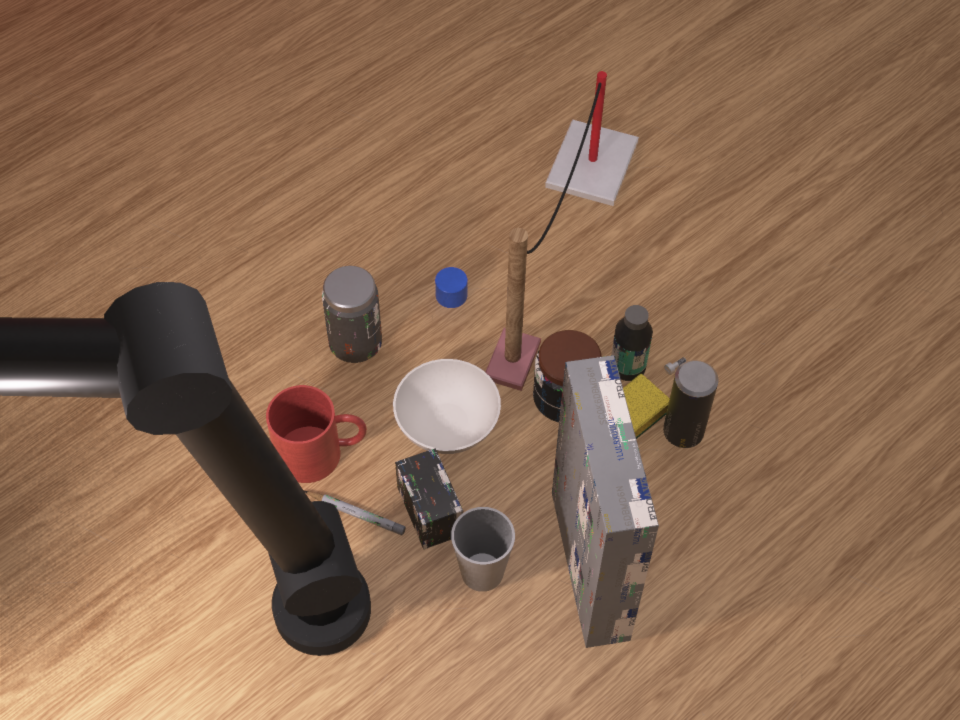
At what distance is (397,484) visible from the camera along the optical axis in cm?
181.0

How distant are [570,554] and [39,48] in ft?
3.87

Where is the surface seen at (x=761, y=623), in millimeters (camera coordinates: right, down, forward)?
(336, 314, 1726)

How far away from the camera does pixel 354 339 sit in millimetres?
1871

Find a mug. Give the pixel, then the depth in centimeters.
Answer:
(304, 423), 185.8 centimeters

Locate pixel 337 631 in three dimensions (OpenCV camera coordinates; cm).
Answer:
(-16.5, 31.5, 168.0)

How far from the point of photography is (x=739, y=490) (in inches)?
71.80

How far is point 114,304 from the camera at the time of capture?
3.960 ft

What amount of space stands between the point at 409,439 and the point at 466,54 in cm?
71.3

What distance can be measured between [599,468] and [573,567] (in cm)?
26.1

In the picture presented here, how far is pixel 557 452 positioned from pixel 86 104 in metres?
0.96

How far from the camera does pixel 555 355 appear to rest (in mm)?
1811

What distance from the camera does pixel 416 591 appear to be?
174.6 cm

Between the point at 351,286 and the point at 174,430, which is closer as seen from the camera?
the point at 174,430

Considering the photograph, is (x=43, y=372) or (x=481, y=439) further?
(x=481, y=439)

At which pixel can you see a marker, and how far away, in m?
[360,513], 1.789 m

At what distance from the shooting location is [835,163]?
2120 millimetres

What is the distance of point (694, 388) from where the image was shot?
1.75 meters
